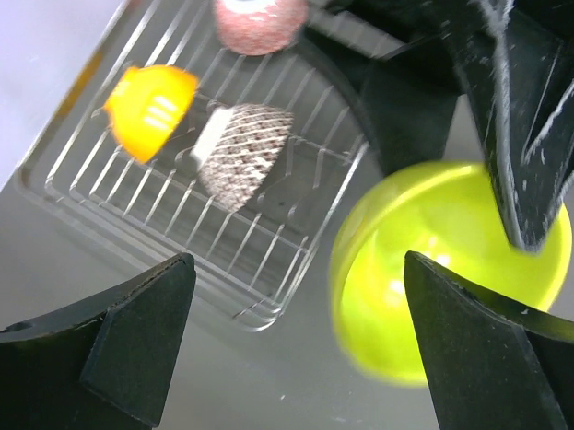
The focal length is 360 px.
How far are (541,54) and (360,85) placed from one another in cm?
8.2

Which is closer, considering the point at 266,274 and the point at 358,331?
the point at 358,331

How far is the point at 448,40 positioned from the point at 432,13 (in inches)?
0.40

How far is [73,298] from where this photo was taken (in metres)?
0.451

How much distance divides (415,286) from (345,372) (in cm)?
27.3

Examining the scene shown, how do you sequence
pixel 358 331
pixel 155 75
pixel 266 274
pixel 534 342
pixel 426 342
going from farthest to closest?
pixel 266 274, pixel 155 75, pixel 358 331, pixel 426 342, pixel 534 342

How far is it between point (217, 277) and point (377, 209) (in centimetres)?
31.0

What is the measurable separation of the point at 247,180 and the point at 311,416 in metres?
0.251

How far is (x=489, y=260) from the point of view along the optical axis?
0.580ft

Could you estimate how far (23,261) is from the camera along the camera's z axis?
47.8 centimetres

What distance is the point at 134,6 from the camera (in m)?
0.525

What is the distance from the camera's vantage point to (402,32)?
177 millimetres

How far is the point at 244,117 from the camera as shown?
1.046 ft

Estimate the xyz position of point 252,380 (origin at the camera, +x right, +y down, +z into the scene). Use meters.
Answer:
(-0.037, 0.178, 0.386)

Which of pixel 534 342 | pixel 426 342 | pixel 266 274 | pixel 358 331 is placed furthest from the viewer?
pixel 266 274

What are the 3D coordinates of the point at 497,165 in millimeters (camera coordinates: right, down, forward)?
(74, -17, 124)

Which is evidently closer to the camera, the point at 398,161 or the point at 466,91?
the point at 466,91

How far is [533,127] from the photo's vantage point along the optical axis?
4.81 inches

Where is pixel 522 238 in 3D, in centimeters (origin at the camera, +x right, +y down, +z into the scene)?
(8.6, 0.8, 12.8)

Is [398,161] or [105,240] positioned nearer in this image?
[398,161]

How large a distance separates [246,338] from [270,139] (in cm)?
22.1

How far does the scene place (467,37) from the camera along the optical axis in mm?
109

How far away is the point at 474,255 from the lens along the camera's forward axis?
0.594 feet
